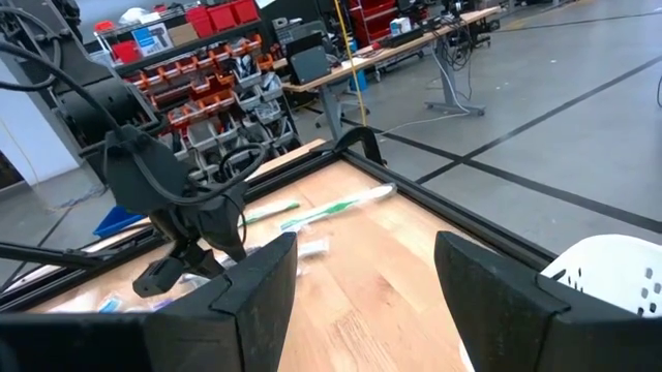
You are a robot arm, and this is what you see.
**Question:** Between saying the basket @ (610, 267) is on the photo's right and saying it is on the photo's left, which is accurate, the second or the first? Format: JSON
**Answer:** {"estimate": "the first"}

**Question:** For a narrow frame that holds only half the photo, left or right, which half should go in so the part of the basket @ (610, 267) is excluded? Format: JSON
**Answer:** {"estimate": "left"}

